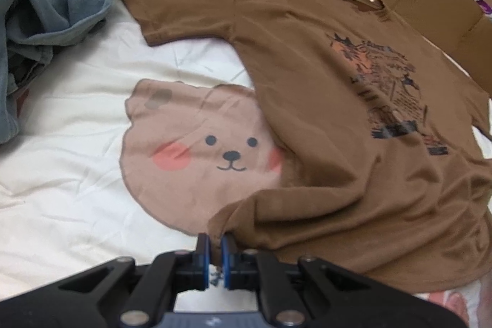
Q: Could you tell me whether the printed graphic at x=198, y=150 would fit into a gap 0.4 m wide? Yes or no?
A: yes
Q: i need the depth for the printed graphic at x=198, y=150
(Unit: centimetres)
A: It's 23.8 cm away.
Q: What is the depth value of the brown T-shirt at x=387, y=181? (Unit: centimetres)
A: I'd estimate 23.8 cm.
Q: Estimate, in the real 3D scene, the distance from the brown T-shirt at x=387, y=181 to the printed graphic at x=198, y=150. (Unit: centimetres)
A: I get 20.1 cm.
